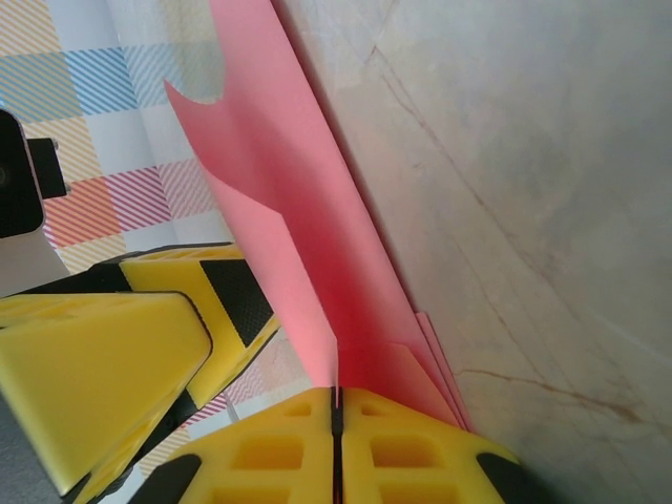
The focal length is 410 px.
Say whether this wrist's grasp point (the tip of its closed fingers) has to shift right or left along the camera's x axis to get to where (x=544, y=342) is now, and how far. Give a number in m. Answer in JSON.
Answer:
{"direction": "right", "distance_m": 0.025}

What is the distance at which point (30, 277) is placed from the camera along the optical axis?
6.06 inches

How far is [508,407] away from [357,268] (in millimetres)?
38

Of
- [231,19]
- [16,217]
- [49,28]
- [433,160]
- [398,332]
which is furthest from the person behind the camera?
[49,28]

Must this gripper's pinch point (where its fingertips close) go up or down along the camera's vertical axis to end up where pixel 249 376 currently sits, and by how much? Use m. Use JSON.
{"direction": "down", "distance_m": 0.061}

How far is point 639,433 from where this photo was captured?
0.140 feet

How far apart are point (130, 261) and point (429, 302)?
0.346 feet

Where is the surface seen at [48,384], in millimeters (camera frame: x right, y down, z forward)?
(-55, 25, 79)

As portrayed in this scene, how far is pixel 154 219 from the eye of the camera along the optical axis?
24.60 inches

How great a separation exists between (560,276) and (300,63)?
0.224 ft

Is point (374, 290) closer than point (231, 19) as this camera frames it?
Yes

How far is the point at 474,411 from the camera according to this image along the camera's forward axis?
0.068 metres

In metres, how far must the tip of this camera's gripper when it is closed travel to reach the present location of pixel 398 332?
0.026

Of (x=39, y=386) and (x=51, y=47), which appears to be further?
(x=51, y=47)

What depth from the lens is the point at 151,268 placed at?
0.427 ft

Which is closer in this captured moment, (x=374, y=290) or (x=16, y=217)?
(x=374, y=290)

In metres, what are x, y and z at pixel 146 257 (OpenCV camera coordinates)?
(-0.063, 0.001, 0.140)

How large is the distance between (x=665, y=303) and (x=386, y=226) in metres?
0.045

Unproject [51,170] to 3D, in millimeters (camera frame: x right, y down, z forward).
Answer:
(-105, -31, 153)

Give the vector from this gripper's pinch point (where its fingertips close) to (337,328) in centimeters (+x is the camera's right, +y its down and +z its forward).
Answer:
(0.0, -1.8, 0.4)

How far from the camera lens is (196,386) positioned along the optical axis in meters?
0.136

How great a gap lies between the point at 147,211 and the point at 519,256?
2.121ft

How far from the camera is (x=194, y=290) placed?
0.407 ft

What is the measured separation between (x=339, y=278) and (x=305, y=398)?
2.6 centimetres

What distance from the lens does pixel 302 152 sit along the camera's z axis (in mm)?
91

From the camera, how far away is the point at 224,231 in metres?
0.235

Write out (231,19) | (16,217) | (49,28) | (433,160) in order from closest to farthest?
(433,160)
(231,19)
(16,217)
(49,28)
